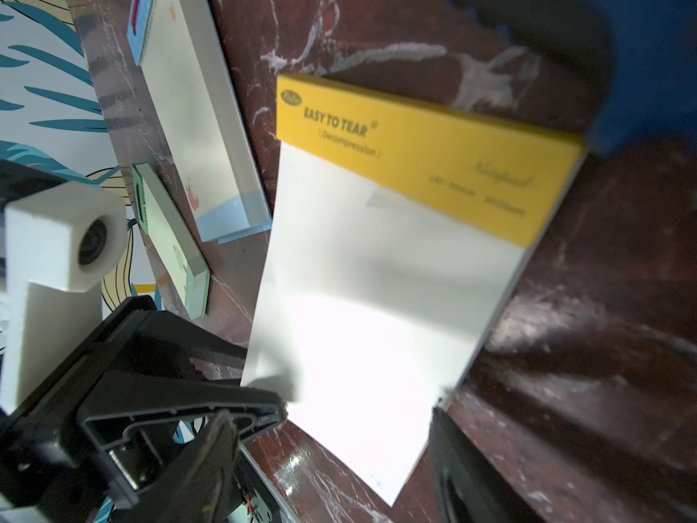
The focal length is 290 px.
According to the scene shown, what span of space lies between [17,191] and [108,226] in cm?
2.7

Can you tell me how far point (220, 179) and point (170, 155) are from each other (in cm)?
13.9

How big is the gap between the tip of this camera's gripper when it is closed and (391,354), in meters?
0.03

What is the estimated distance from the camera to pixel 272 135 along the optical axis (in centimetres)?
14.1

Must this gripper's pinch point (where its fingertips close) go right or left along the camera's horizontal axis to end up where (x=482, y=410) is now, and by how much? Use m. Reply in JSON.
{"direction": "right", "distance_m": 0.051}

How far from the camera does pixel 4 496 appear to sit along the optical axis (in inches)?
3.72

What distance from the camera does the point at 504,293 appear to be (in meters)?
0.09

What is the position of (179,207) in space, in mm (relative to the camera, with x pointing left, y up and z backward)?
(172, 51, -284)

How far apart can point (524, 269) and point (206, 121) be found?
15.9 cm

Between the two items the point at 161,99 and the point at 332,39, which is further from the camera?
the point at 161,99

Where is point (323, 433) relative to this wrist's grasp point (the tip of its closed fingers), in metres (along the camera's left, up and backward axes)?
(0.007, -0.034, -0.058)

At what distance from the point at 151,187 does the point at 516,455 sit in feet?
1.13

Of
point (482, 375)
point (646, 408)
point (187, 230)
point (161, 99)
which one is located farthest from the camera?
point (187, 230)

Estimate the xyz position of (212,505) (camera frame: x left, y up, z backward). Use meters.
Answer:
(0.038, -0.062, -0.079)

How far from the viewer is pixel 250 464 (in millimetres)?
378

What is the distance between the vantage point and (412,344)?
10.7 cm

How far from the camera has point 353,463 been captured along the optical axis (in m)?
0.15

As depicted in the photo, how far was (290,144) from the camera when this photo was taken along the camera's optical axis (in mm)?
112

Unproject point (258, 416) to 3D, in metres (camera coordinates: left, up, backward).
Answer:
(0.044, -0.069, -0.139)

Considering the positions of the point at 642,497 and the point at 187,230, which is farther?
the point at 187,230

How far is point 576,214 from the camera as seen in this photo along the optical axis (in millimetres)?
71

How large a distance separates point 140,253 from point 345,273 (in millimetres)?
579

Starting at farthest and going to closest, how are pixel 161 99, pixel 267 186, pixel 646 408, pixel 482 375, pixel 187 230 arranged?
pixel 187 230, pixel 161 99, pixel 267 186, pixel 482 375, pixel 646 408

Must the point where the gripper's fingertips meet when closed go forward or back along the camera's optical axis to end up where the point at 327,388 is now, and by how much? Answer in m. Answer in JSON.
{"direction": "forward", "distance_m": 0.047}

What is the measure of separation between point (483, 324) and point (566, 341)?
19 mm

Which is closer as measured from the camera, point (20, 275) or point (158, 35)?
point (20, 275)

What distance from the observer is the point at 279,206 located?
0.13m
